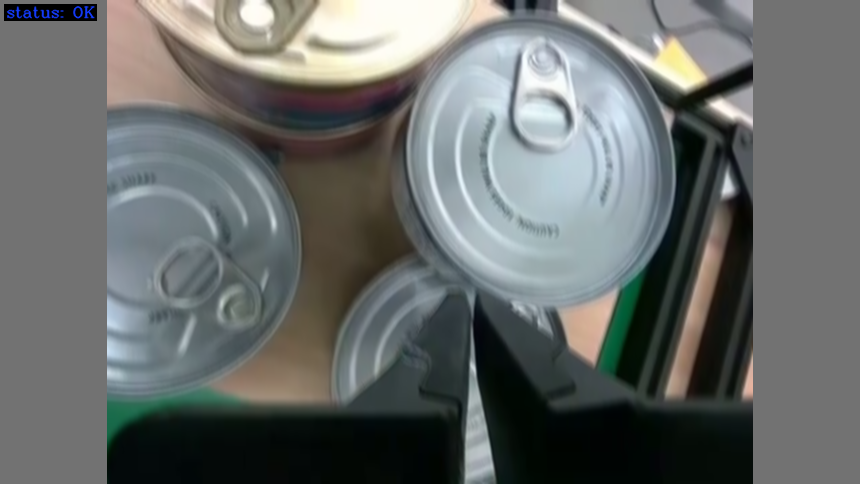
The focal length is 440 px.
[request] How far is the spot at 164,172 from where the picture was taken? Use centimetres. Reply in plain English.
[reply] Seen from the camera, the spot at 164,172 lies at a depth of 13.2 cm.
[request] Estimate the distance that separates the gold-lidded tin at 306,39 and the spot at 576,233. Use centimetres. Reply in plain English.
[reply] Between the gold-lidded tin at 306,39 and the spot at 576,233, the distance is 8.8 cm.
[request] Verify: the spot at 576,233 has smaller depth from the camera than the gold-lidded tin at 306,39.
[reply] no
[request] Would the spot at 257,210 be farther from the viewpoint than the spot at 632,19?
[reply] no
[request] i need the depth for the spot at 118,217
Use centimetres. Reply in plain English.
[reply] The spot at 118,217 has a depth from the camera of 12.9 cm.
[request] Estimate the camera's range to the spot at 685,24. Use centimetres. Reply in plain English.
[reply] From the viewpoint of this photo, the spot at 685,24 is 134.6 cm away.
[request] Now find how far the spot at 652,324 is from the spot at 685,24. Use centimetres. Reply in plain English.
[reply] A straight line from the spot at 685,24 to the spot at 652,324 would be 148.1 cm long.
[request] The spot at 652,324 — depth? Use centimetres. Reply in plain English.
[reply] Along the camera's viewing axis, the spot at 652,324 is 24.7 cm out.
